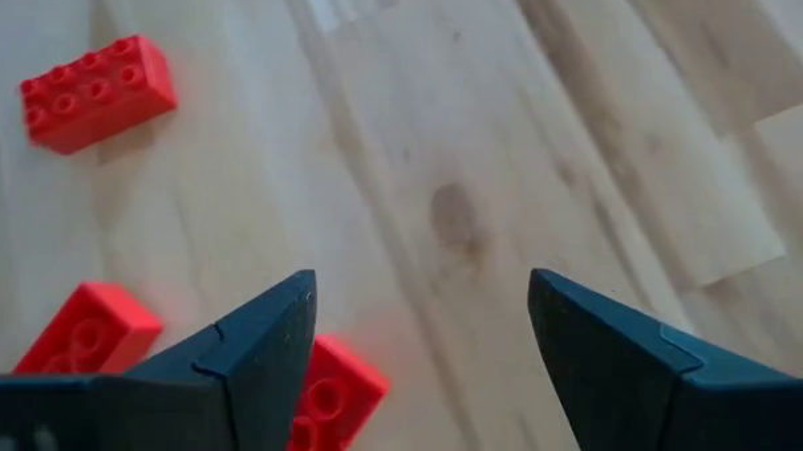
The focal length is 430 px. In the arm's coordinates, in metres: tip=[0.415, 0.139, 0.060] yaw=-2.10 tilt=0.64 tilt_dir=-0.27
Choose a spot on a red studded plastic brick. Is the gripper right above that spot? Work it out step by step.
Red studded plastic brick: pixel (344, 391)
Where the gripper would land: (445, 299)
Error right in the image: about -0.034 m
Error up in the image: about -0.033 m
Image right, in the arm's axes = (cos(yaw), sin(yaw)) = (cos(-2.10), sin(-2.10)) = (-0.505, -0.863)
Image up, in the arm's axes = (-sin(yaw), cos(yaw)) = (0.863, -0.505)
Move = error right * image right + error up * image up = -0.034 * (-0.505, -0.863) + (-0.033) * (0.863, -0.505) = (-0.011, 0.046) m
New position = tip + move = (0.415, 0.139) + (-0.011, 0.046) = (0.404, 0.185) m
Distance to move = sqrt((-0.011)^2 + 0.046^2) = 0.047 m
Lined up (within 0.02 m)? 0.047 >= 0.02, so no
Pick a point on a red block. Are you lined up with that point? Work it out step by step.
Red block: pixel (102, 93)
Where the gripper would land: (445, 299)
Error right in the image: about -0.144 m
Error up in the image: about 0.087 m
Image right, in the arm's axes = (cos(yaw), sin(yaw)) = (cos(-2.10), sin(-2.10)) = (-0.505, -0.863)
Image up, in the arm's axes = (-sin(yaw), cos(yaw)) = (0.863, -0.505)
Move = error right * image right + error up * image up = -0.144 * (-0.505, -0.863) + 0.087 * (0.863, -0.505) = (0.148, 0.080) m
New position = tip + move = (0.415, 0.139) + (0.148, 0.080) = (0.563, 0.219) m
Distance to move = sqrt(0.148^2 + 0.080^2) = 0.168 m
Lined up (within 0.02 m)? 0.168 >= 0.02, so no
